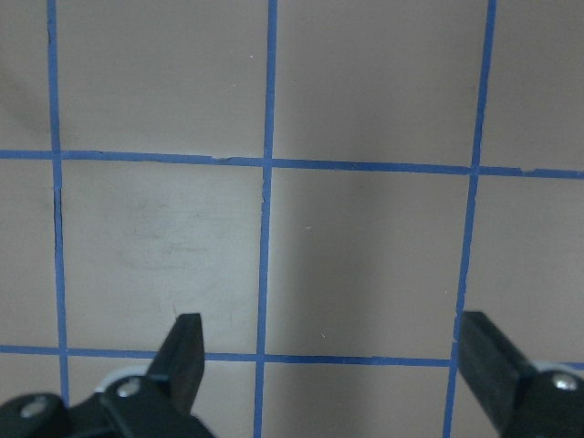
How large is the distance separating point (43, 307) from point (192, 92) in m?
0.308

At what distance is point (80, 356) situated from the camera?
512 mm

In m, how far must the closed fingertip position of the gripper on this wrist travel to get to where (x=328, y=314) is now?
0.360

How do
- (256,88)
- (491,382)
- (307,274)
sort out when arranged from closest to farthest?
(491,382)
(256,88)
(307,274)

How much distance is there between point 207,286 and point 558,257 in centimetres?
41.6

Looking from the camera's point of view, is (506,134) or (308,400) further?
(308,400)

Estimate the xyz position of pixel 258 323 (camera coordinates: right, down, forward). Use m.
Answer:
(-0.049, 0.126, 0.510)

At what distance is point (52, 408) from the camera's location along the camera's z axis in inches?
3.65

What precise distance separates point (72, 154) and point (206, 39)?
0.647 ft

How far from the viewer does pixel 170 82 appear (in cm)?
46.9

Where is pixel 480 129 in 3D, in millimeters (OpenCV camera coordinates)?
(204, -100, 481)

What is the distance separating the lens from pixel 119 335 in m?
0.510

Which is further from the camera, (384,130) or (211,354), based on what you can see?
(211,354)

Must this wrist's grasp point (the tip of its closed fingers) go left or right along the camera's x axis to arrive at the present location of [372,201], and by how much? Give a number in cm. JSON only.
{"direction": "right", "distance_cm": 7.3}

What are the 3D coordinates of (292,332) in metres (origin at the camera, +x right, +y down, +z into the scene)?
(-0.009, 0.138, 0.512)

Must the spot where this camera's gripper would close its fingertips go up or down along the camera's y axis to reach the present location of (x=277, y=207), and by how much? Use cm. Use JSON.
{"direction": "up", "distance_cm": 5.0}

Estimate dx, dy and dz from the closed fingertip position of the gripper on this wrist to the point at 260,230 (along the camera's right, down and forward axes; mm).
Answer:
(-57, -24, 335)

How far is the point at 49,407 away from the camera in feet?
0.304

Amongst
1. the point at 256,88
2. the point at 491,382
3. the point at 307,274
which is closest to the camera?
the point at 491,382

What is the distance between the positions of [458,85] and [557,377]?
0.433 meters

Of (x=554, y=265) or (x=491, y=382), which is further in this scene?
(x=554, y=265)

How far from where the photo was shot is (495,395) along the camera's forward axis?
0.116 meters

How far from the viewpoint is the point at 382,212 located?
493mm

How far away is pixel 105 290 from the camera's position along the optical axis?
501 millimetres

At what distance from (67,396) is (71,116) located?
1.102ft

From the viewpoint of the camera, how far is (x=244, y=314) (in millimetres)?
508

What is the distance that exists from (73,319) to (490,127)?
1.749 ft
